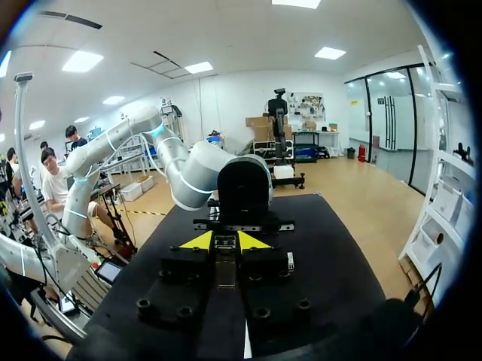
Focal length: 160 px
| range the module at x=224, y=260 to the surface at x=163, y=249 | 0.429 m. |
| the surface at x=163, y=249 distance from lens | 0.429 m. |
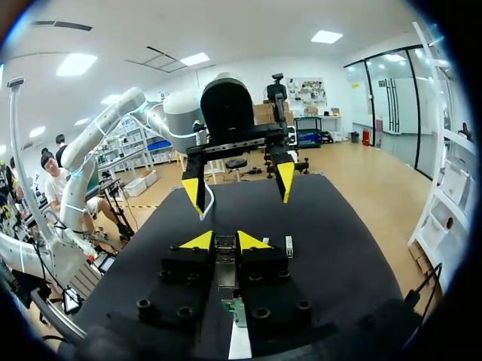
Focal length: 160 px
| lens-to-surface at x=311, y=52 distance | 2.745 m. |
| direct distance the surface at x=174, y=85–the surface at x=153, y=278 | 4.478 m. |
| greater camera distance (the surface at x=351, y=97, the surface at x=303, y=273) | The surface at x=351, y=97. |
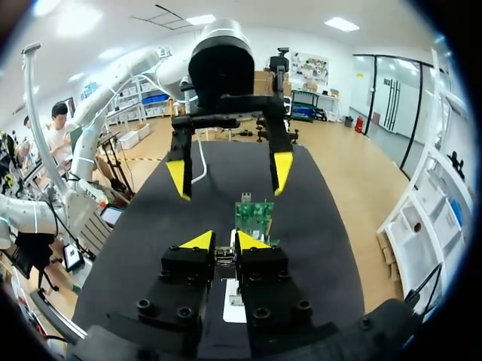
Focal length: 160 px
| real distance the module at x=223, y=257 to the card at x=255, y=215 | 0.189 m. |
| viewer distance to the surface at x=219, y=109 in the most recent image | 0.173 m. |
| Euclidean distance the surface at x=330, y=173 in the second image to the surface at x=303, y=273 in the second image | 2.269 m. |
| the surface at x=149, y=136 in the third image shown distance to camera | 2.959 m. |
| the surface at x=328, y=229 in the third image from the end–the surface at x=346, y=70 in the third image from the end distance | 4.794 m. |
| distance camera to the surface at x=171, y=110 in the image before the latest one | 0.326 m. |
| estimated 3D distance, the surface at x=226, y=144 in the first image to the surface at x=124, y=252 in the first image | 3.395 m. |
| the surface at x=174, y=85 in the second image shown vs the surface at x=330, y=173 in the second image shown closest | The surface at x=330, y=173 in the second image shown. |
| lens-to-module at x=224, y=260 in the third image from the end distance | 0.096 m. |
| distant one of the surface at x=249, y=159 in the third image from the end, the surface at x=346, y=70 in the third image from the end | The surface at x=346, y=70 in the third image from the end. |
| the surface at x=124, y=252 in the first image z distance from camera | 1.211 m. |
